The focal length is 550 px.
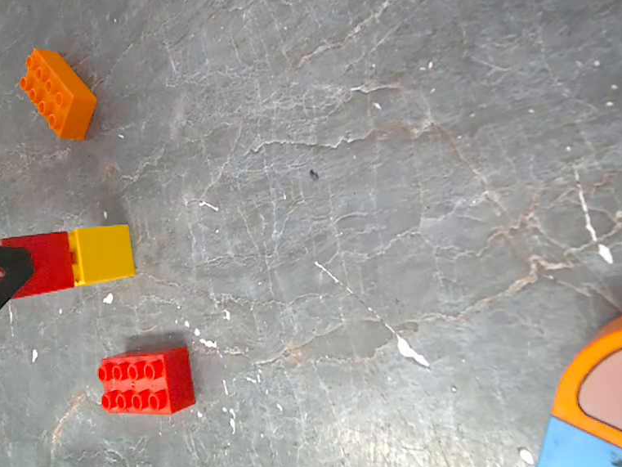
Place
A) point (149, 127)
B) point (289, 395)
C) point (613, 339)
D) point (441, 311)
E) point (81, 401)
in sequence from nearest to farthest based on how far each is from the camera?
1. point (613, 339)
2. point (441, 311)
3. point (289, 395)
4. point (149, 127)
5. point (81, 401)

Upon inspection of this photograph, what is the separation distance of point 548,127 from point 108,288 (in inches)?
11.33

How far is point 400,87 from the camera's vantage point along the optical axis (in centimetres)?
23.7

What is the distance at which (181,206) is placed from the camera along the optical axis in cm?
32.2

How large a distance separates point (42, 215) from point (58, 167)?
0.141 ft

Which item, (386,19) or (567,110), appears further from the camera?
(386,19)

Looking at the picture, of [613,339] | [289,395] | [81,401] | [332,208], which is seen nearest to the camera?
[613,339]

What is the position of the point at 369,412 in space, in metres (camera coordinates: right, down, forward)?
(0.025, 0.075, 0.258)

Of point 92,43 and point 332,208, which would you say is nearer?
point 332,208

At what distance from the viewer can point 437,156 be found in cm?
23.0

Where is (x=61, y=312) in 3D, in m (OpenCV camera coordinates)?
(-0.190, 0.055, 0.406)

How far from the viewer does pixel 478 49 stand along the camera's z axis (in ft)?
0.712

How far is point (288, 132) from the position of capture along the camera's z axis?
0.895 feet

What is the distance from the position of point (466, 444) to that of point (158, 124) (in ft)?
0.759

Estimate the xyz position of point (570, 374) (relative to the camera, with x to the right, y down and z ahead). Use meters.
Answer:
(0.079, 0.040, 0.179)

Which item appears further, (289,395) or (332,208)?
(289,395)

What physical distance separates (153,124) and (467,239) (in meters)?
0.203

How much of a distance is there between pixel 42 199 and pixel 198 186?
0.177m

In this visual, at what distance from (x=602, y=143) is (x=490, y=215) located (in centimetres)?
4.5

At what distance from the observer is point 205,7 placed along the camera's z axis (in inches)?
11.78

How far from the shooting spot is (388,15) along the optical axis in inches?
9.35

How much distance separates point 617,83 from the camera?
19.2 centimetres

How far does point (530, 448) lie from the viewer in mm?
219
